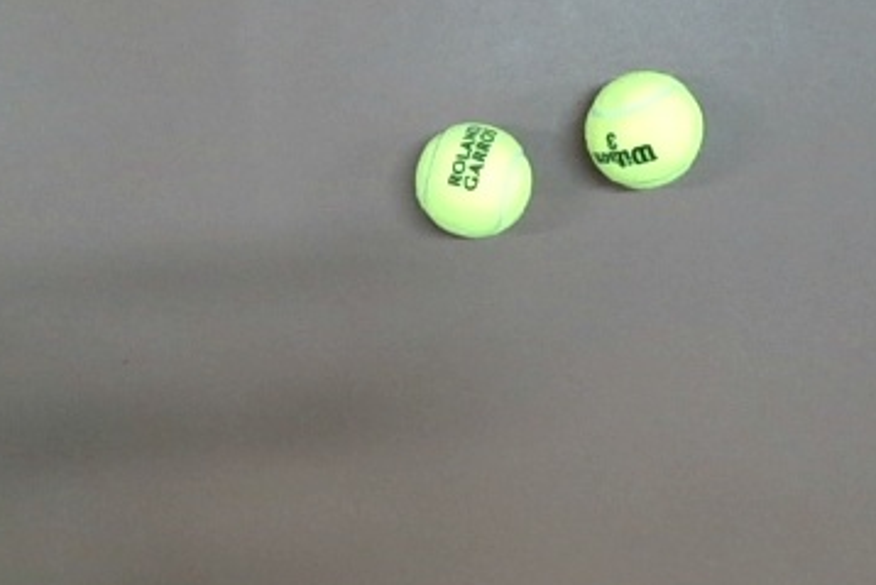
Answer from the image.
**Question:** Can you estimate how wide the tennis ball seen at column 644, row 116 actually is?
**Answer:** 6.6 centimeters

